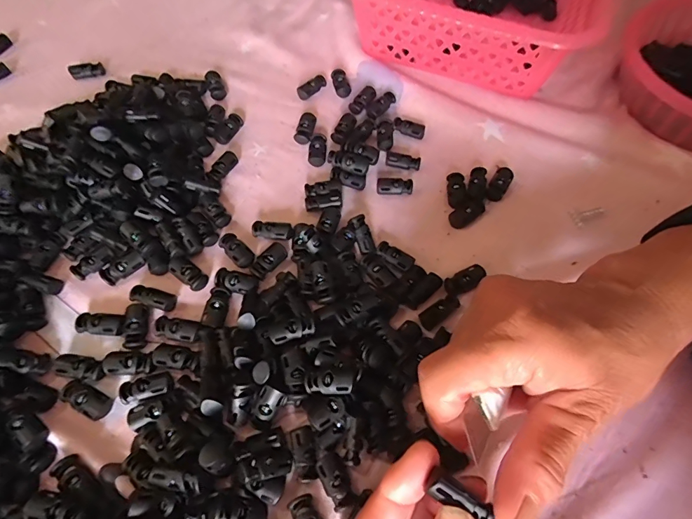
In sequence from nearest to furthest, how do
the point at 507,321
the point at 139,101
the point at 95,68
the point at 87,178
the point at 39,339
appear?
1. the point at 507,321
2. the point at 39,339
3. the point at 87,178
4. the point at 139,101
5. the point at 95,68

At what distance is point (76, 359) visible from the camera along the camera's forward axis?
254 mm

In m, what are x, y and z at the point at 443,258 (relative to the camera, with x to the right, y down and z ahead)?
(0.069, -0.001, 0.289)

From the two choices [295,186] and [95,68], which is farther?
[95,68]

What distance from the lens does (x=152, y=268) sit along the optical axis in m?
0.284

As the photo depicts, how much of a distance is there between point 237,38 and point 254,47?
2.2cm

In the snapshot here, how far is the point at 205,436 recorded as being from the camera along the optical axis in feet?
0.743

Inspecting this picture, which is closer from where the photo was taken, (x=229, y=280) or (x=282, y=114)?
(x=229, y=280)

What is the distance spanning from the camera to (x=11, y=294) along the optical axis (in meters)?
0.272

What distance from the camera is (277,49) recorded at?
15.65 inches

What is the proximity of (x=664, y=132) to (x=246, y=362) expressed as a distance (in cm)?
36.4

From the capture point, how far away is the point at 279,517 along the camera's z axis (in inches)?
8.53

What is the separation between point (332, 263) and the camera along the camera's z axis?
11.11 inches

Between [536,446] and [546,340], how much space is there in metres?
0.042

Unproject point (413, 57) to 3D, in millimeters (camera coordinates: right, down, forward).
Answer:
(61, -181, 369)

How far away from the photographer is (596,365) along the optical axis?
0.172 m

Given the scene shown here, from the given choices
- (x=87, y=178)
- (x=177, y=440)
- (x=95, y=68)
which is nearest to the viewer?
(x=177, y=440)

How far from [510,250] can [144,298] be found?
0.248 metres

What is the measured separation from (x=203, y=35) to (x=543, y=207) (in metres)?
0.355

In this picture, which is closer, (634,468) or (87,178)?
(634,468)

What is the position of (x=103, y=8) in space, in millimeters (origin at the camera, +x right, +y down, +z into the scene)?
(-245, -254, 431)

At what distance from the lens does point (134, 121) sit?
0.320 m

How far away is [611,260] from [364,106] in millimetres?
229
